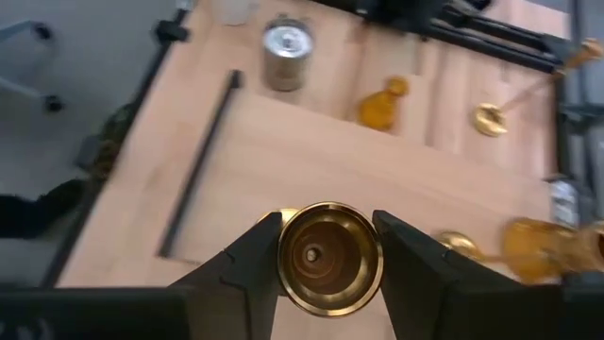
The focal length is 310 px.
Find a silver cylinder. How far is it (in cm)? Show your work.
Position in the image: (288, 39)
Edges: (264, 52), (310, 53)
Apparent size = √((310 - 264)² + (53 - 52)²) = 46 px
Physical size ≈ 7.0 cm
Distance = focal length × physical size / apparent size = 310 × 7.0 / 46 = 47.2 cm
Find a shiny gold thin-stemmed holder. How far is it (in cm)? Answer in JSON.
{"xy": [489, 113], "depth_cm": 56.2}
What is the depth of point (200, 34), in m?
0.550
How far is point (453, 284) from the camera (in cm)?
6.0
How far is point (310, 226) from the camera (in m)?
0.096
